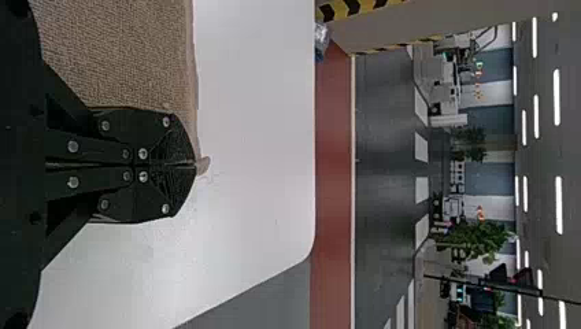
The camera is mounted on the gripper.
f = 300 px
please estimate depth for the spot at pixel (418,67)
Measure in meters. around 6.161m
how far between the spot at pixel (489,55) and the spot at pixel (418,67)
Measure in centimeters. around 765.8cm
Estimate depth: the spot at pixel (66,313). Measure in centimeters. around 17.7cm
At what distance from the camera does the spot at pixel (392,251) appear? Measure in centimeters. around 431.0cm
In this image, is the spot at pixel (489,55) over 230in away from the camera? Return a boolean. true
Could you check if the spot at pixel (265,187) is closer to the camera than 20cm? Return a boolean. false
